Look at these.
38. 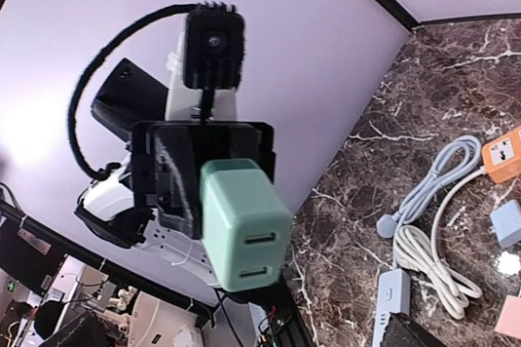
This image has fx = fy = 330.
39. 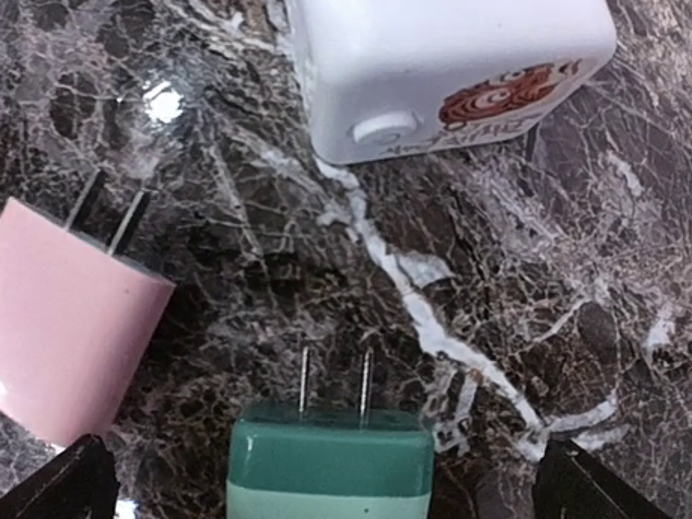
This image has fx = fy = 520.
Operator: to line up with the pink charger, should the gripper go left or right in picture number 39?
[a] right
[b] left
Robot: [b]
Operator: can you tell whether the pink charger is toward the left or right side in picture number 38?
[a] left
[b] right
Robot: [b]
